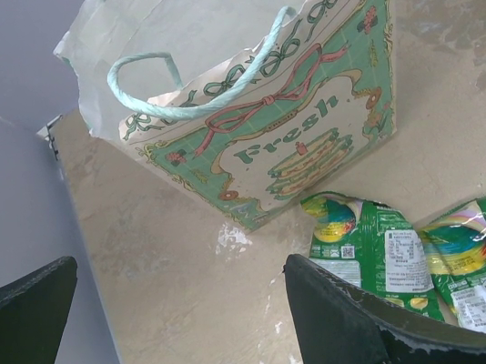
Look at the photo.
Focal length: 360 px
Prompt: Which way to the green packet at pixel (454, 238) from the tool tip, left or right? Reply in plain English.
Response: I'd say right.

Prompt: How far forward of the tool tip is the green packet at pixel (454, 238), along the tool axis (millimetres)? Reply in plain English.
Response: 113 millimeters ahead.

